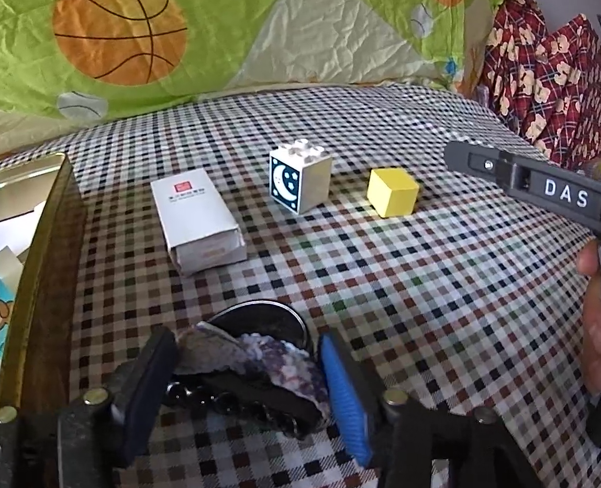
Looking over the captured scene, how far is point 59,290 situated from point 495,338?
24.3 cm

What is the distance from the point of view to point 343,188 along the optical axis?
0.831 feet

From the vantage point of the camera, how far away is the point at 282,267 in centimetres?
18.6

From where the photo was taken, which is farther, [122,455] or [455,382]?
[455,382]

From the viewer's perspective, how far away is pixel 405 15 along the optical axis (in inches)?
16.53

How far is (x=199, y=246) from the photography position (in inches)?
6.41

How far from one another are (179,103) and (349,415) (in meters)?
0.415

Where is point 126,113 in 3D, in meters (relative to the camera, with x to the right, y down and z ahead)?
(-0.217, -0.173, 0.345)

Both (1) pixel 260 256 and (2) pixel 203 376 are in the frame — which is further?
(1) pixel 260 256

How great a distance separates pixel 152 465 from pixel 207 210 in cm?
13.8

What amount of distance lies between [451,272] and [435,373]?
0.251 ft

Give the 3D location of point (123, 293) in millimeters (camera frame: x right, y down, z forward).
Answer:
(-99, 28, 159)

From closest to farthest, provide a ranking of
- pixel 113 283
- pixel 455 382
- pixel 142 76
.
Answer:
pixel 455 382 < pixel 113 283 < pixel 142 76

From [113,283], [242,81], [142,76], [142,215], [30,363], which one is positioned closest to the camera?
[30,363]

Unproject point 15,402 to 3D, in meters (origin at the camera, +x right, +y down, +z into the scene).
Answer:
(-0.091, 0.053, 0.064)

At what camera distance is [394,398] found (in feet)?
0.246

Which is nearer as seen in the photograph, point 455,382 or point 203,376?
point 203,376

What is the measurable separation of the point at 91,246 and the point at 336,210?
6.93 inches

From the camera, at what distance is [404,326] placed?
162mm

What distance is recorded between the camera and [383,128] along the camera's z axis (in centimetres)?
36.1

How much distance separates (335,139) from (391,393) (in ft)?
0.931

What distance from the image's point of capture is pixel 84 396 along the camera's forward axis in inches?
2.44

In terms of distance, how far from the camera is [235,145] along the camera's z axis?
0.298 m
